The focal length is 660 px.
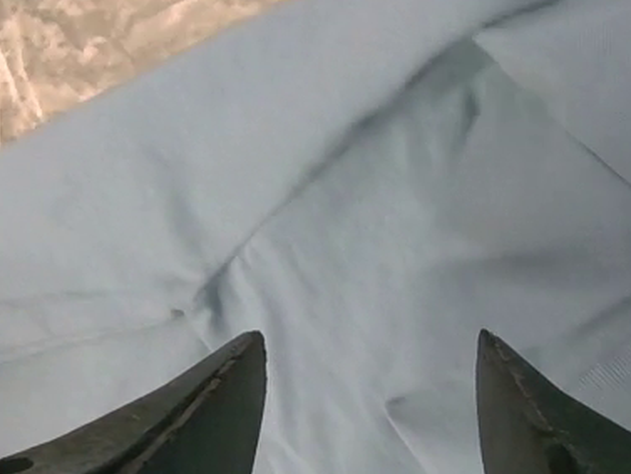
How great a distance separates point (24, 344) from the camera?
30.7cm

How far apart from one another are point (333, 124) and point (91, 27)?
10.1 cm

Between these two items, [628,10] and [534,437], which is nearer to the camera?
[534,437]

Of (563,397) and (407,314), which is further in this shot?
(407,314)

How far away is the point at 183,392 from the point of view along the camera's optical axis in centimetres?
10.7

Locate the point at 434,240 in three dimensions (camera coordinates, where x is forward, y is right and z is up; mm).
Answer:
(204, 37, -1)

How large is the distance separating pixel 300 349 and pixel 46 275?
0.122 metres

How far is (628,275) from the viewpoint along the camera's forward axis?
17.9 centimetres

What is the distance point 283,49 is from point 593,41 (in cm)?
9.5

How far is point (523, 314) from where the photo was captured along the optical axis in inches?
7.71

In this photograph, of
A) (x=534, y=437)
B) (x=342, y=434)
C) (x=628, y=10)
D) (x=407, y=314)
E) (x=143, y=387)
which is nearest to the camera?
(x=534, y=437)

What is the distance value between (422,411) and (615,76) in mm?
122

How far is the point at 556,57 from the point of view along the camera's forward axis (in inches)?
6.81

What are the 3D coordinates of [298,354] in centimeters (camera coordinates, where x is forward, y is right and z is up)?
(23.8, -0.6, -4.2)

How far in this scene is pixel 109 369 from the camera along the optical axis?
0.286 meters

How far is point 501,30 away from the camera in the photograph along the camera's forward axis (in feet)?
0.577

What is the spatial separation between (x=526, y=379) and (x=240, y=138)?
0.487ft

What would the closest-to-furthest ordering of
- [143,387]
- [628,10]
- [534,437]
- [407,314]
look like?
[534,437] < [628,10] < [407,314] < [143,387]

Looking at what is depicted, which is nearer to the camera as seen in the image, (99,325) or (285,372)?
(285,372)

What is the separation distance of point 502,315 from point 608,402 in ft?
0.135

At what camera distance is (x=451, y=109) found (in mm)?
193

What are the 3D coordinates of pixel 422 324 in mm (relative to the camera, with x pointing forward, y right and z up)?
(213, 35, -29)

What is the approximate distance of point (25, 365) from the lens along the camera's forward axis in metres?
0.310
